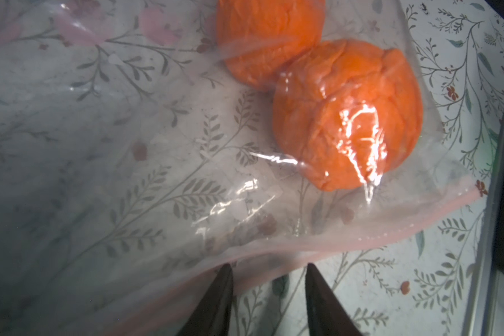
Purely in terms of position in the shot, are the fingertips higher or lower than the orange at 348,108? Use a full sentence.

The fingertips are lower in the shot.

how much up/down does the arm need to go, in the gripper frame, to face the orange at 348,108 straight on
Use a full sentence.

Viewed through the wrist-mounted camera, the orange at 348,108 is displaced vertically from the gripper's boresight by 69 millimeters up.

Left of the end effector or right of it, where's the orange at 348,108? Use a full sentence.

Compared with the jaws, the orange at 348,108 is off to the right.

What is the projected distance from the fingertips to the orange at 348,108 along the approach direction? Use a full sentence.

The along-axis distance from the fingertips to the orange at 348,108 works out to 31 millimeters.

